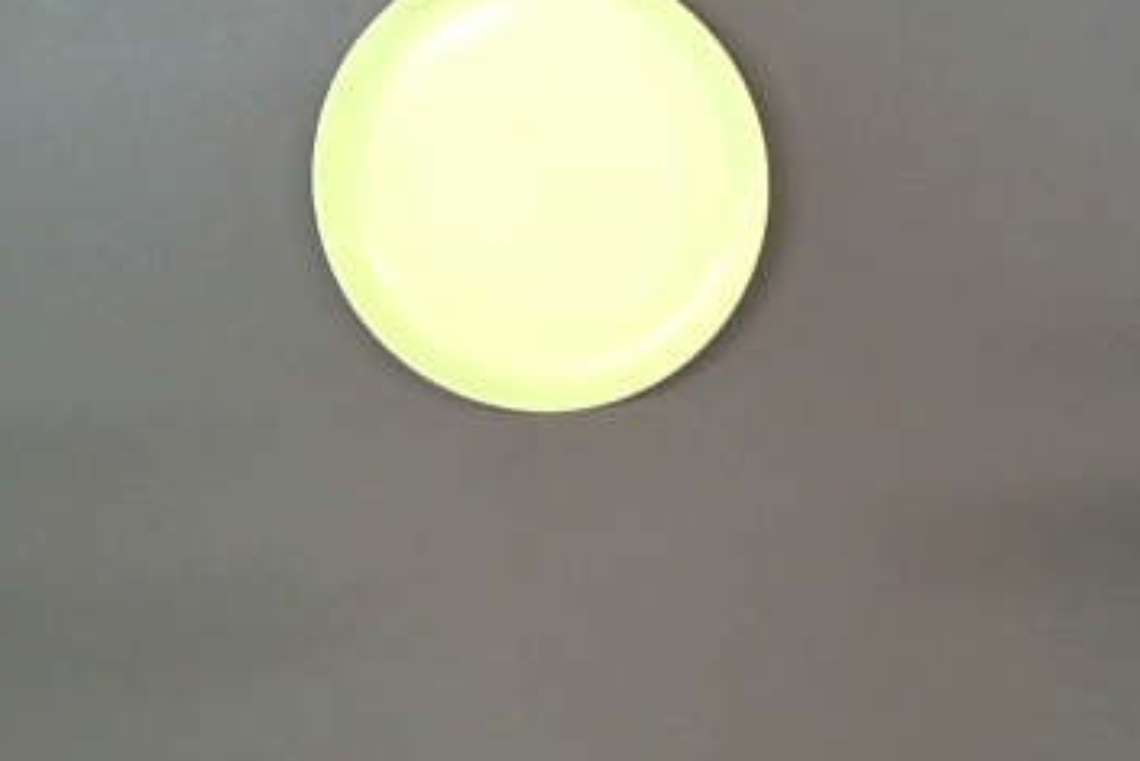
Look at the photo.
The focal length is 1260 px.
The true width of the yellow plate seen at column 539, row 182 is 187 mm.
